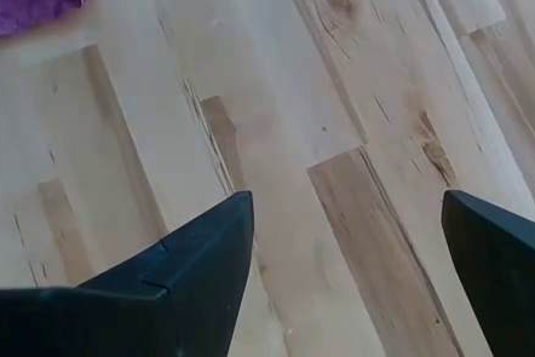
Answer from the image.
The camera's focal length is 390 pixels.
the purple packet near (x=13, y=0) relative to the jaws, all three axes please
Give it in m. Left 0.191 meters; up 0.053 meters; forward 0.147 meters.
